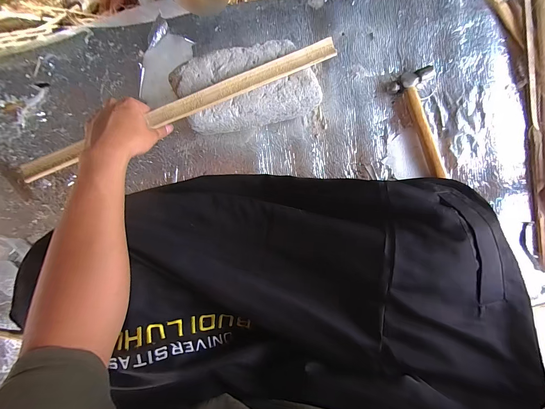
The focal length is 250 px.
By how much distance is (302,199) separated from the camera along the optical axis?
0.364 m

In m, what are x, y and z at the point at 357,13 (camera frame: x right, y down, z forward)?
(0.161, -0.361, 0.481)

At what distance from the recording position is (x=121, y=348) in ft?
1.012

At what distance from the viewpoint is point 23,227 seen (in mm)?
552

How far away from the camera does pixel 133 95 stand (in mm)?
529

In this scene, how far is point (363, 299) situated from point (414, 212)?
0.120 m

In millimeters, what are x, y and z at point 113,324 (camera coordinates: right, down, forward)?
(-182, 138, 292)

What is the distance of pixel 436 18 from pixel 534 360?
54.2 cm

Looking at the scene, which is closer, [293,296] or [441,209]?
[441,209]

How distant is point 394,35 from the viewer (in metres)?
0.476

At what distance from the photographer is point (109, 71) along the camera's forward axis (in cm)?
53.6

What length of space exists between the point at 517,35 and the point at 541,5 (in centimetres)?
5.5

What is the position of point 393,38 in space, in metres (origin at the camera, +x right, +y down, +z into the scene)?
(0.227, -0.311, 0.477)

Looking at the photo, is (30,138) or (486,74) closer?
(486,74)

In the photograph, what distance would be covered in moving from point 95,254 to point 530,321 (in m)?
0.489

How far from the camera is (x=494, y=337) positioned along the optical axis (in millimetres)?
284

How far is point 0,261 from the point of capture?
1.790 feet

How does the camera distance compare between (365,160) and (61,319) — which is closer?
(61,319)

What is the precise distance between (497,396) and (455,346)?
5.6cm

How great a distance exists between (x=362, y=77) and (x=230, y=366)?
531 mm

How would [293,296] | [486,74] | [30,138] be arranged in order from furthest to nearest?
1. [30,138]
2. [486,74]
3. [293,296]

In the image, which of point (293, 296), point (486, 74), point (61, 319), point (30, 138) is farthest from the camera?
point (30, 138)

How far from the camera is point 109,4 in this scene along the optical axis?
1.008 m
